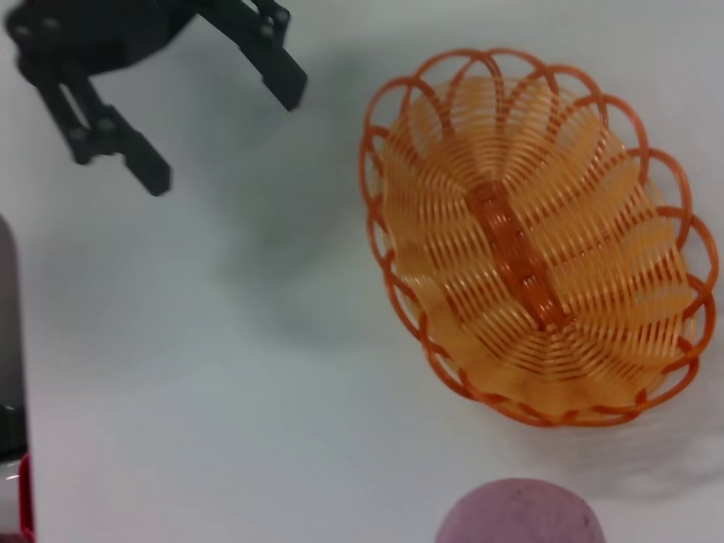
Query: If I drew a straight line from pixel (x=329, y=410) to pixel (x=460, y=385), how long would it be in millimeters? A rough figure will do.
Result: The 3D distance between pixel (x=329, y=410) and pixel (x=460, y=385) comes to 76 millimetres.
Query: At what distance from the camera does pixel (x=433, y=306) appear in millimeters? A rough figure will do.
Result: The depth at pixel (x=433, y=306) is 282 millimetres.
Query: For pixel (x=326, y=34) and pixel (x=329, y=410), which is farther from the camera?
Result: Between pixel (x=326, y=34) and pixel (x=329, y=410), the more distant from the lens is pixel (x=326, y=34).
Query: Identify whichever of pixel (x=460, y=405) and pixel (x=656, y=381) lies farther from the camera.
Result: Of pixel (x=460, y=405) and pixel (x=656, y=381), the one farther from the camera is pixel (x=460, y=405).
